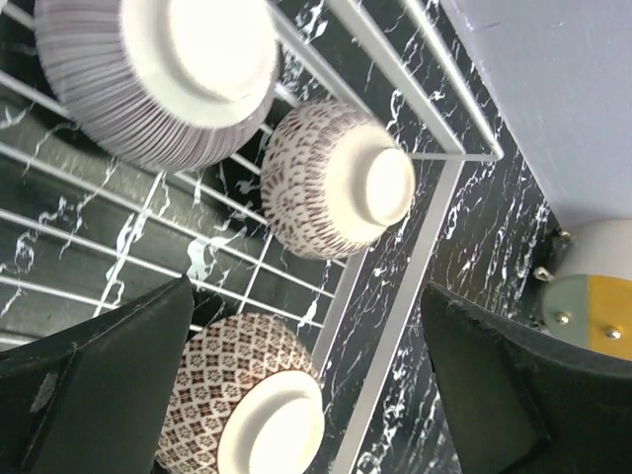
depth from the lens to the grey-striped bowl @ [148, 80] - 15 centimeters
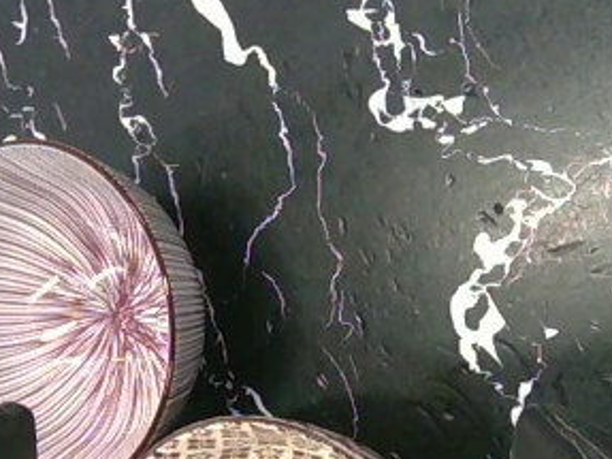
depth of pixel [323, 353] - 28 centimeters
